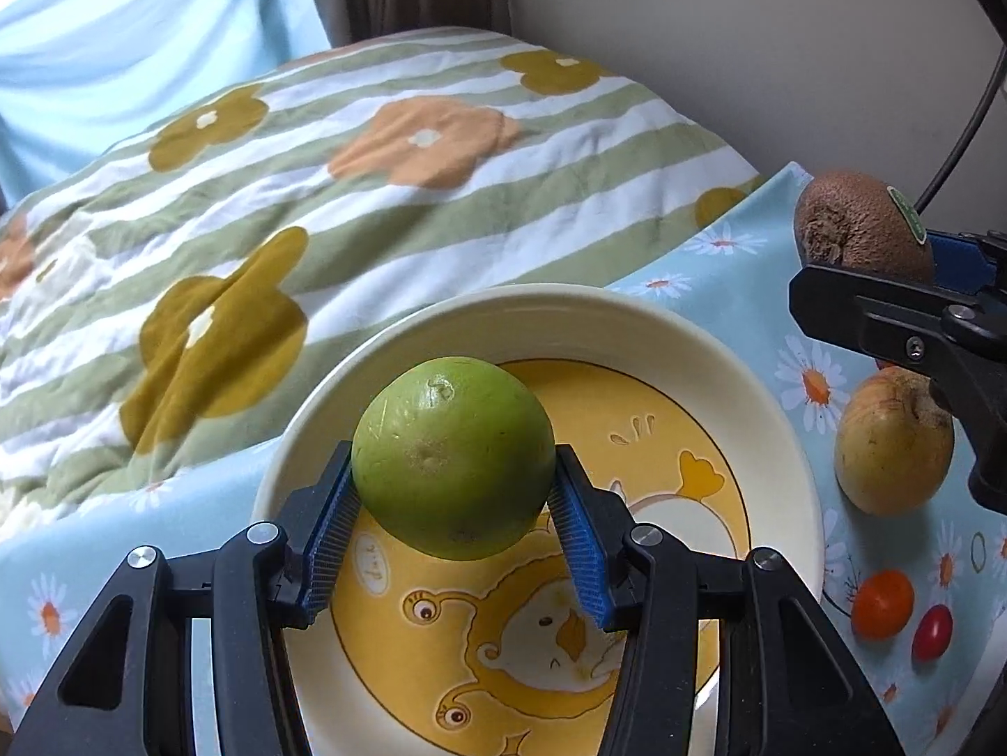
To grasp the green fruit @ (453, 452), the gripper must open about 2.0 inches.
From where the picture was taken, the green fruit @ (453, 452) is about 3.6 inches away.
